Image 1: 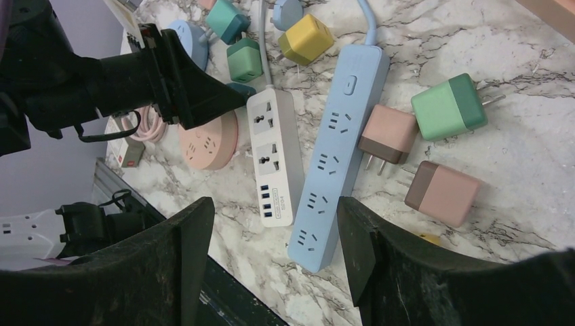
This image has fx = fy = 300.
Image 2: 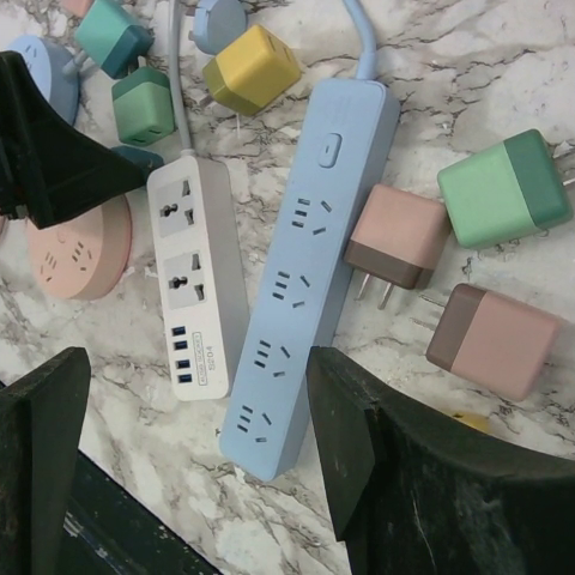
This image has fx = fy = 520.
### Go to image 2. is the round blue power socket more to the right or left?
left

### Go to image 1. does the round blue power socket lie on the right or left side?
left

